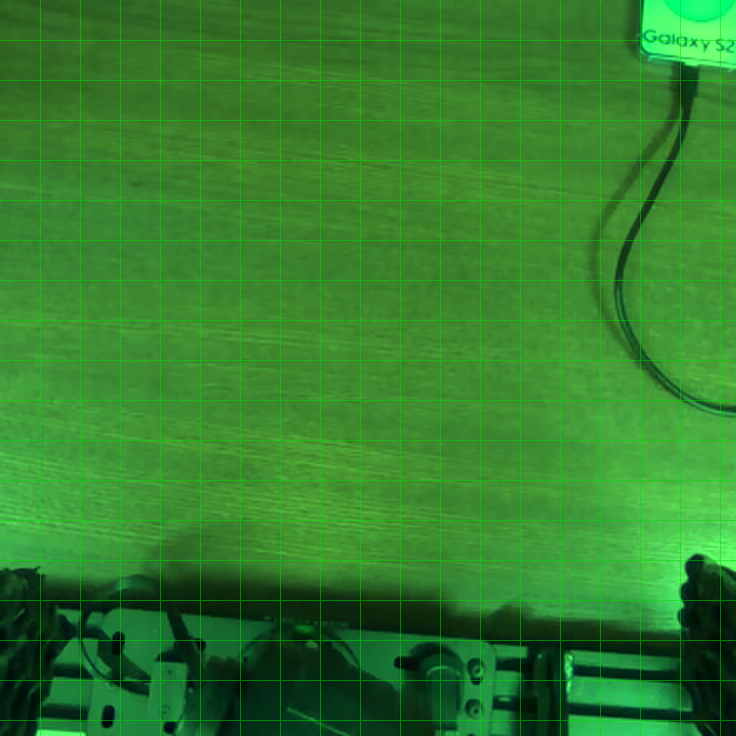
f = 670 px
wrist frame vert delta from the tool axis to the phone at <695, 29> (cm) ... up: 8.2
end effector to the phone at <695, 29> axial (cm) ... 38.2
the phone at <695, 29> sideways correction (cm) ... right: 19.5
